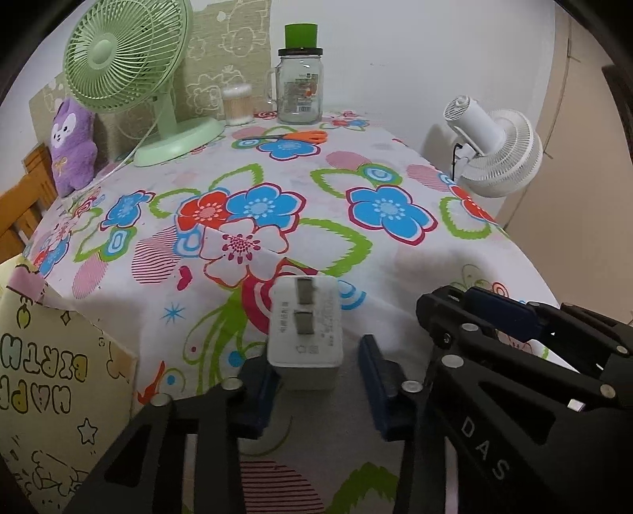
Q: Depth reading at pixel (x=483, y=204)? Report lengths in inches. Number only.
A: 35.7
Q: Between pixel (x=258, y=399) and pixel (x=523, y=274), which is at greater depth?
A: pixel (x=523, y=274)
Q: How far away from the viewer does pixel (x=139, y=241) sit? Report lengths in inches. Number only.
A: 7.0
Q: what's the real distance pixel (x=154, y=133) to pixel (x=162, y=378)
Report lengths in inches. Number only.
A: 17.3
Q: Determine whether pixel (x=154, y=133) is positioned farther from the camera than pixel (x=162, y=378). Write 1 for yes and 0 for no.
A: 1
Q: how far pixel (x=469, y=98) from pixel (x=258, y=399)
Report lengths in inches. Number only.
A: 25.9
